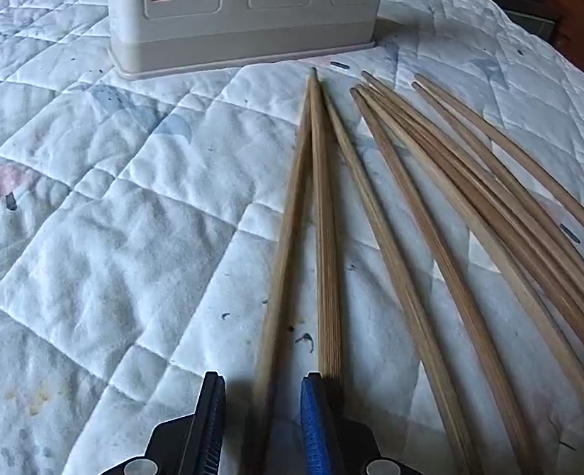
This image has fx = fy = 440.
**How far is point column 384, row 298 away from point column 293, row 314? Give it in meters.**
0.034 m.

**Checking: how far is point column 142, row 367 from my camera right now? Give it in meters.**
0.125 m.

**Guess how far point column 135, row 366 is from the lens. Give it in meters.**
0.125 m.

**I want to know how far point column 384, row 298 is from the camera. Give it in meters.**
0.153 m.

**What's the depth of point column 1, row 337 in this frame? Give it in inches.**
4.8 in.

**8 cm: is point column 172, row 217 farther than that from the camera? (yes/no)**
Yes.

